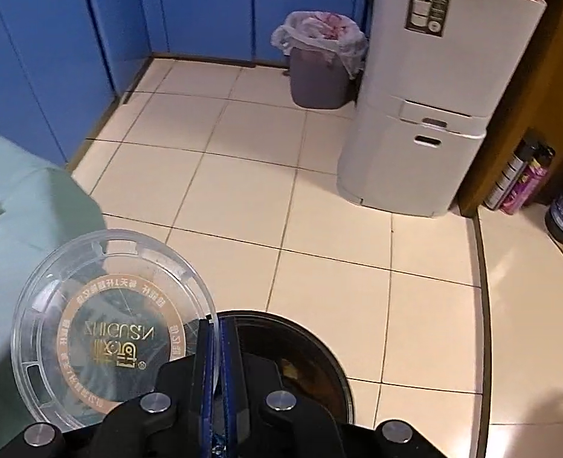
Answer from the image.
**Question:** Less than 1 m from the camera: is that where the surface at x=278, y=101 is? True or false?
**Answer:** false

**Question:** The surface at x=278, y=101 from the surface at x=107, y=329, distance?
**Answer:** 1.32 m

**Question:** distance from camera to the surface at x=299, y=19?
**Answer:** 1.16 m

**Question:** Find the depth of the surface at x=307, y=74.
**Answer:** 1.21 m

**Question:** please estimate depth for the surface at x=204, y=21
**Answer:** 1.31 m

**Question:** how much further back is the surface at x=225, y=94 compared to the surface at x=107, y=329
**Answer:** 1.22 m

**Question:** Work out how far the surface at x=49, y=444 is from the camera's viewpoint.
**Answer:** 0.05 m

